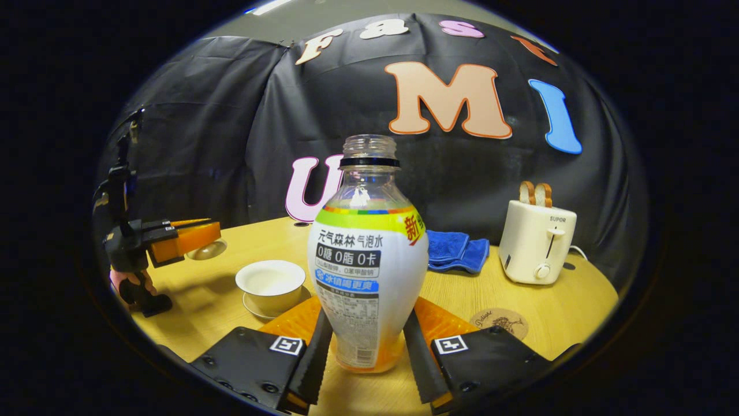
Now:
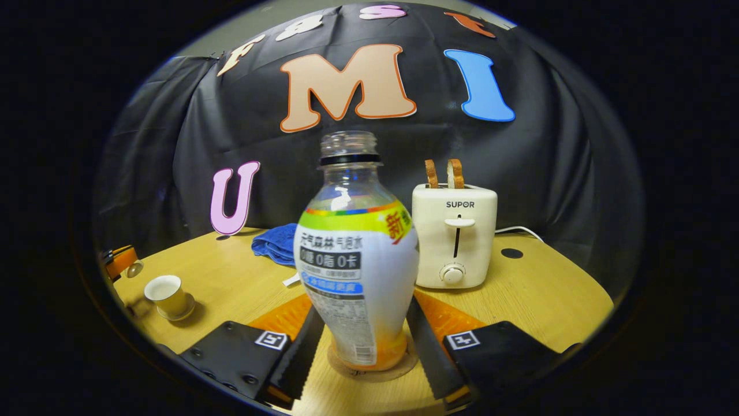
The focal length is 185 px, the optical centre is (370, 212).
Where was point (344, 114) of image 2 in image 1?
[452, 127]
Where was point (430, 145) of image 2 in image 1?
[519, 167]
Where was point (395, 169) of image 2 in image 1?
[488, 183]
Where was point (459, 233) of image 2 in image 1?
[553, 240]
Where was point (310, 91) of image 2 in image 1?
[420, 99]
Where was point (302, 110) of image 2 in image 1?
[412, 115]
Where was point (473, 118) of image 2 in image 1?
[552, 147]
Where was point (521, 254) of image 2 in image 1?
[573, 267]
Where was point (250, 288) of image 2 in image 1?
hidden
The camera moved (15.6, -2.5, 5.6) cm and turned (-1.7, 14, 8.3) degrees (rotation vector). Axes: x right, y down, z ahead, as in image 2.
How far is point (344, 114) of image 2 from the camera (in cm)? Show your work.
Same point in image 1: (452, 127)
Lens distortion: too large to triangulate
Depth by eye: about 44.3 cm
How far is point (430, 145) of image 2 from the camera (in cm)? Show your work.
Same point in image 1: (519, 167)
Lens distortion: too large to triangulate
Depth by eye: about 45.3 cm
